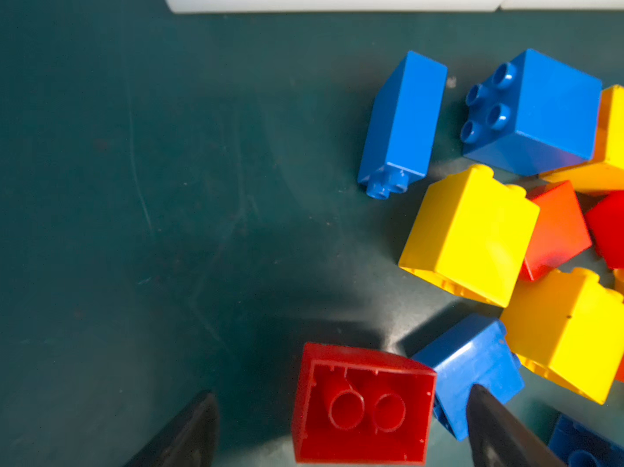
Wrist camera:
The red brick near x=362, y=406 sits 0.012 m from the gripper's fingertips.
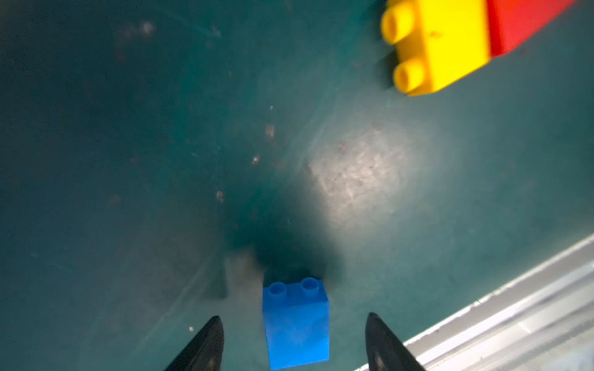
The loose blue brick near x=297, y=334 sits 0.011 m from the gripper's fingertips.
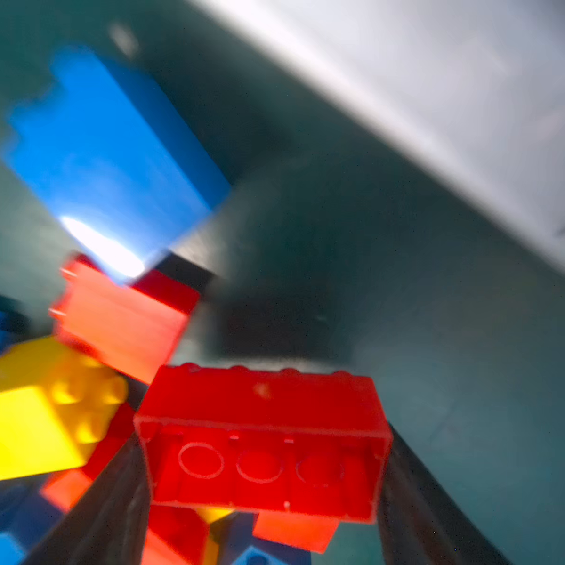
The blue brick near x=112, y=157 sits 0.083 m from the gripper's fingertips.
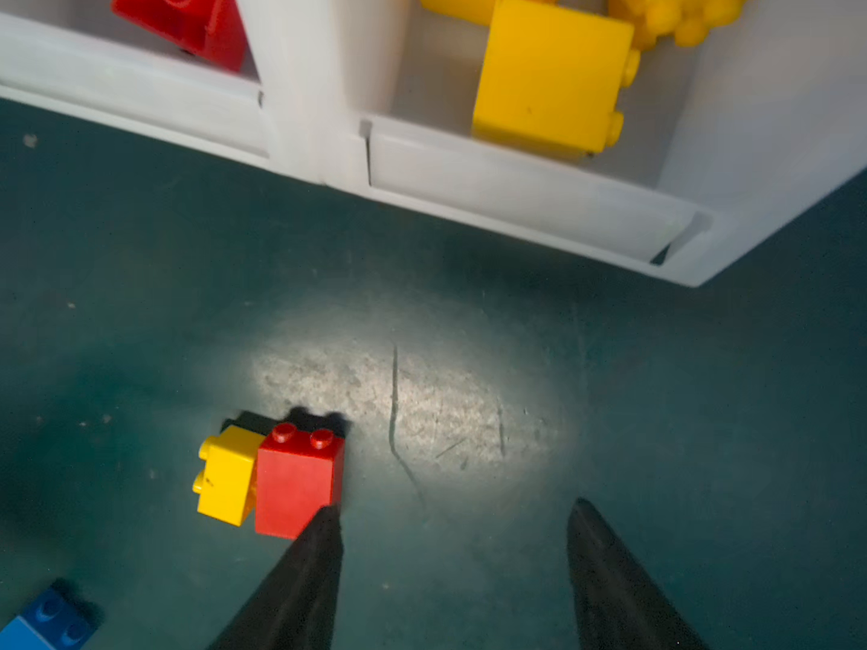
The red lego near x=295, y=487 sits 0.096 m from the gripper's fingertips.
